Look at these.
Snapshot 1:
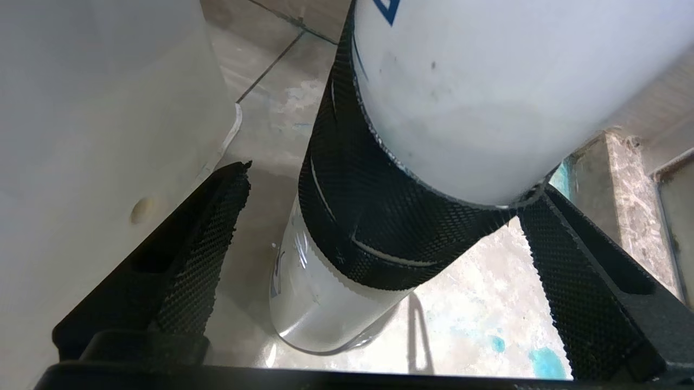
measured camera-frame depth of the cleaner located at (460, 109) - 63 millimetres.
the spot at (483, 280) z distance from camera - 290 millimetres.
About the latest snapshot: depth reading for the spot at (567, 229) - 91 millimetres.
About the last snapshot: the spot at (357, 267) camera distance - 108 millimetres.
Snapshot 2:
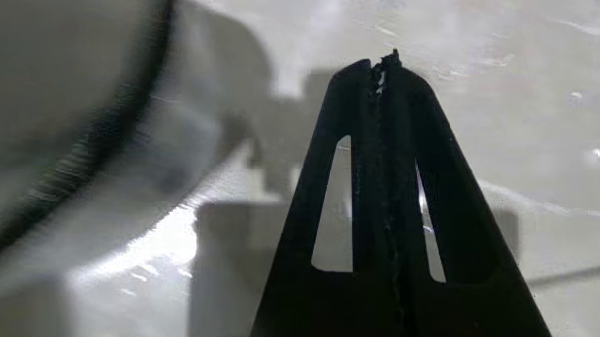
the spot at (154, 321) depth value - 237 millimetres.
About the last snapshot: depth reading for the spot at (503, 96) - 250 millimetres.
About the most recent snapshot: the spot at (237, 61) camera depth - 244 millimetres.
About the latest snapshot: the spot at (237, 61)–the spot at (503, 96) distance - 105 millimetres.
